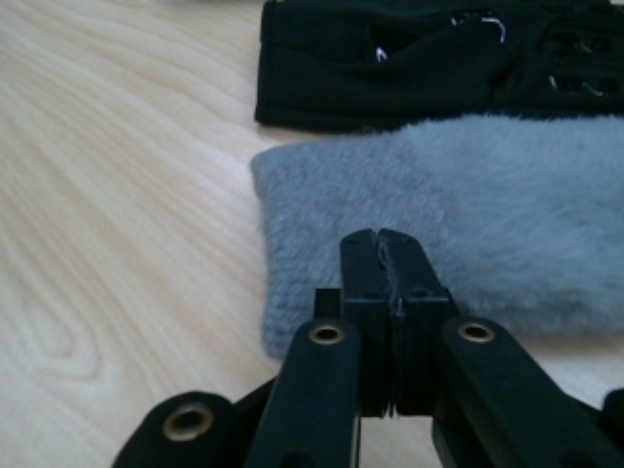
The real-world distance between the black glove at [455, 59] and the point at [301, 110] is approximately 8.1 cm.
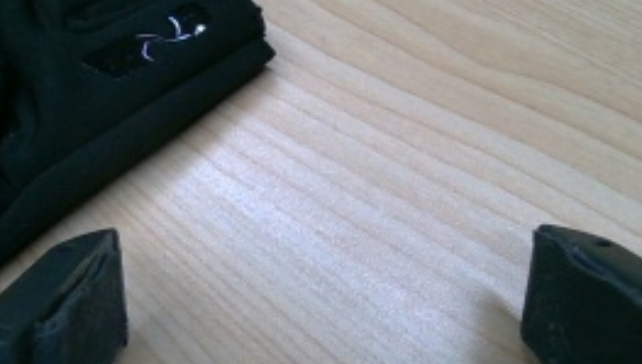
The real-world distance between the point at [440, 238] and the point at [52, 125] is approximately 8.9 cm.
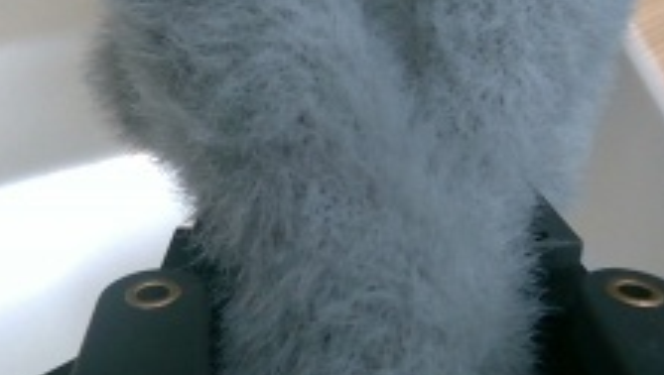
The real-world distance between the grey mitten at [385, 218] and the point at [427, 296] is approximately 1.0 cm.
